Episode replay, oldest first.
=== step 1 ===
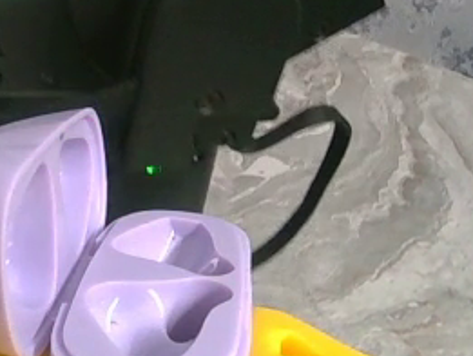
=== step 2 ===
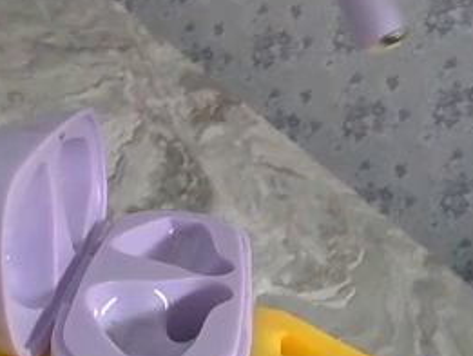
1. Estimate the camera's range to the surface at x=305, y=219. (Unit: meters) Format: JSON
{"answer_m": 0.587}
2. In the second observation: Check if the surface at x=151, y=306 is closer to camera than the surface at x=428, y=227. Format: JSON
{"answer": true}
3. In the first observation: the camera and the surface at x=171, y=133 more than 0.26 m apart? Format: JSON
{"answer": false}
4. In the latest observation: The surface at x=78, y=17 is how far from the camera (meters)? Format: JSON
{"answer_m": 0.628}
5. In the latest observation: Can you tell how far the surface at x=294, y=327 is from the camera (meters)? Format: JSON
{"answer_m": 0.087}
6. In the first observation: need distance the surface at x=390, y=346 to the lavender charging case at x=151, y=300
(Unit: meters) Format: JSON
{"answer_m": 0.369}
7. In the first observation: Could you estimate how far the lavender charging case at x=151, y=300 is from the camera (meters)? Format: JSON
{"answer_m": 0.080}
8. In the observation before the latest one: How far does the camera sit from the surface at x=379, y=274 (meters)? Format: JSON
{"answer_m": 0.466}
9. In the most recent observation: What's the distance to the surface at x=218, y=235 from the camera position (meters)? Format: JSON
{"answer_m": 0.100}
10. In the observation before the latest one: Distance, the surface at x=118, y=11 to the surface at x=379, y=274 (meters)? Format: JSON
{"answer_m": 0.347}
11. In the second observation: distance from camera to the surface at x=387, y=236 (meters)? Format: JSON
{"answer_m": 0.639}
